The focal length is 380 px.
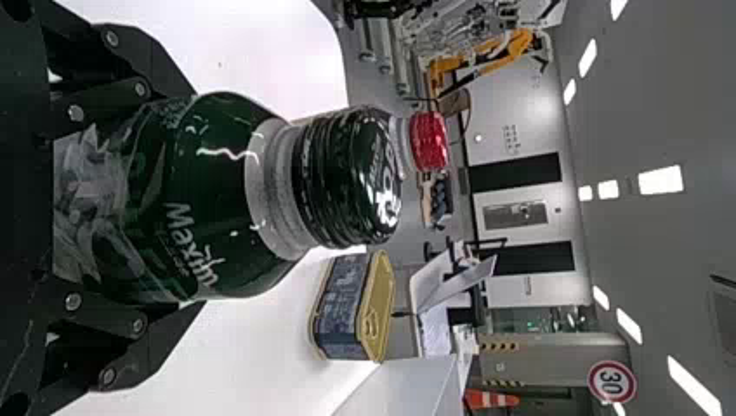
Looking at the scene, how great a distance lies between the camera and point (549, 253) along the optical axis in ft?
25.153

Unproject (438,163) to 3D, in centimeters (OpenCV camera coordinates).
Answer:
(4.4, -2.7, 23.9)

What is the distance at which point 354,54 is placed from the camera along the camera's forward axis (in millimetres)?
3076

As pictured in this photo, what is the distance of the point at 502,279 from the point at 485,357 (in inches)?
73.55

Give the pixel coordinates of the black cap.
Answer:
(348,177)

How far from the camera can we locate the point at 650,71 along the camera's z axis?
13.276ft

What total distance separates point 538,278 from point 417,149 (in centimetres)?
846.8

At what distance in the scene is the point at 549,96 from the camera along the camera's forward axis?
6954 mm

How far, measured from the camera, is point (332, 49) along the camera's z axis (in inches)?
17.13

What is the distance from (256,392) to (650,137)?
525.9 cm

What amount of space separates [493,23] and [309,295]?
12.309ft

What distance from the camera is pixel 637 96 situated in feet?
14.358

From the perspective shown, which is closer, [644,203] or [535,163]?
[644,203]

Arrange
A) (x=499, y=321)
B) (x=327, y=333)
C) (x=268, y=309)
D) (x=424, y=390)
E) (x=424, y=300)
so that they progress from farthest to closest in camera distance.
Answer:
(x=499, y=321), (x=424, y=300), (x=424, y=390), (x=327, y=333), (x=268, y=309)

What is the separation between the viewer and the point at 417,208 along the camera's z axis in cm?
460.1

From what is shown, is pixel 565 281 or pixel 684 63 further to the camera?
pixel 565 281

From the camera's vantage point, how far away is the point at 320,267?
335mm

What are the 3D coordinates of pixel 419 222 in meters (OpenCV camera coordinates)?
(0.625, 0.199, 4.640)
